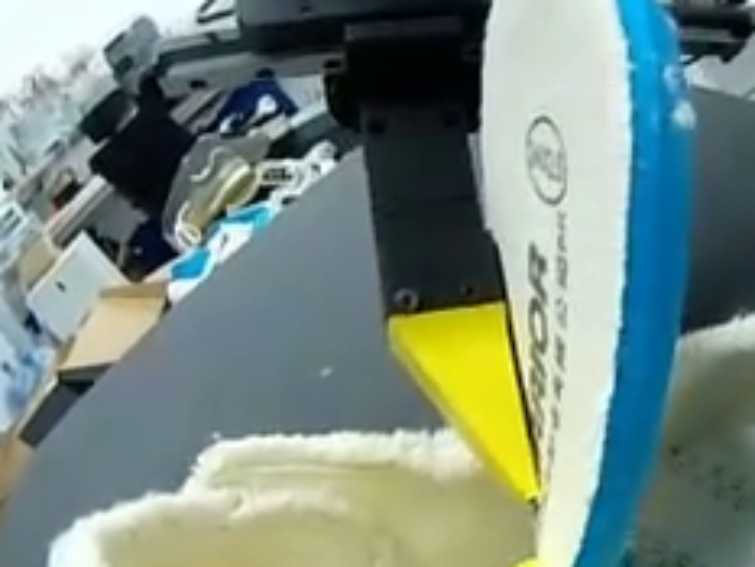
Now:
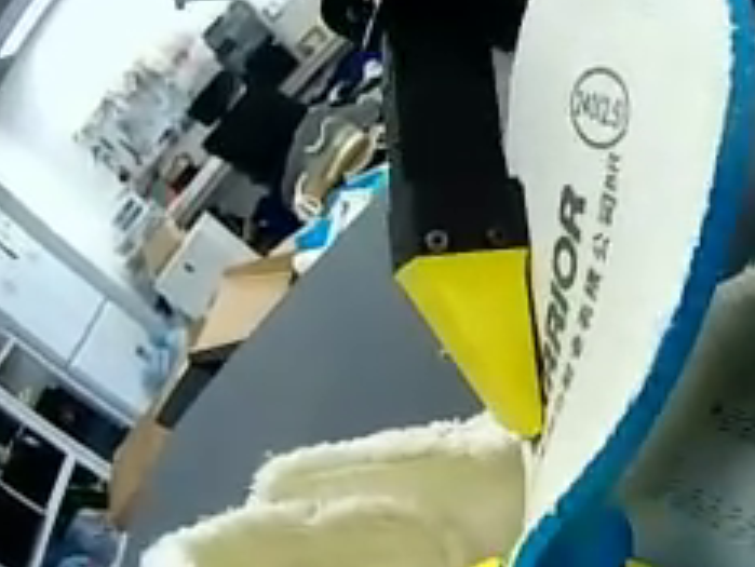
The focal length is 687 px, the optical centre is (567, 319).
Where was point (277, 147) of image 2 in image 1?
[161, 173]
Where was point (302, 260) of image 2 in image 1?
[177, 289]
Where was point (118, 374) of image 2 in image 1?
out of view
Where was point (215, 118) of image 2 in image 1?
[104, 136]
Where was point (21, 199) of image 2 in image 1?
out of view
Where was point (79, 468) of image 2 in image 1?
out of view
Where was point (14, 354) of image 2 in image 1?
out of view
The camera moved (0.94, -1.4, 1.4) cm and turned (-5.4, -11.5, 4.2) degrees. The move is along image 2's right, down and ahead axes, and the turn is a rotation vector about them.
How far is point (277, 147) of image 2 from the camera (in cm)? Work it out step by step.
In image 1: (161, 173)
Lens distortion: too large to triangulate
Estimated depth: about 316.2 cm
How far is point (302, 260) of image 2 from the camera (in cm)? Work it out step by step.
In image 1: (177, 289)
Lens distortion: too large to triangulate
Estimated depth: about 140.5 cm
